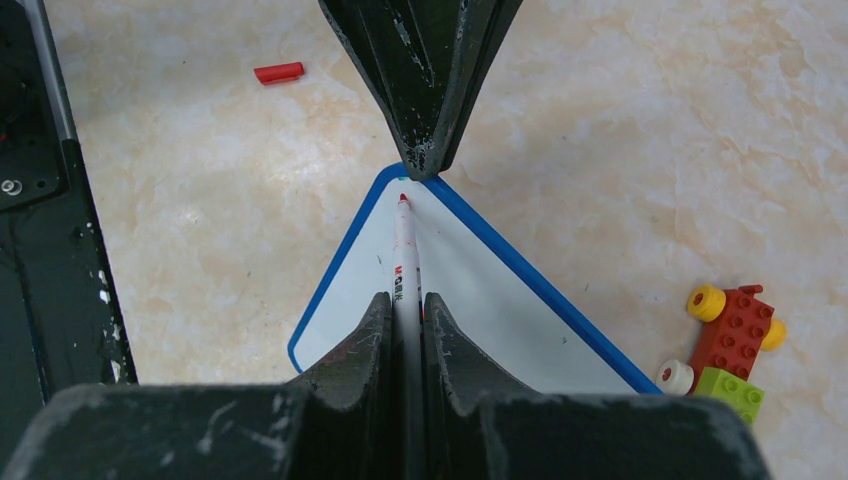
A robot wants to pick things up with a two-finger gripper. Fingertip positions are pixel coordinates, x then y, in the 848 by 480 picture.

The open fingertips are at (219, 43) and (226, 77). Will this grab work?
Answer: No

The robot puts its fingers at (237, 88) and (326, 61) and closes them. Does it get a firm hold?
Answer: Yes

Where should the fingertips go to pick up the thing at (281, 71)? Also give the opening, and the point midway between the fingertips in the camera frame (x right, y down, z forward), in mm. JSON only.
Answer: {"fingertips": [[279, 59], [285, 90]], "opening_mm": 32, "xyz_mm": [-127, -150, 385]}

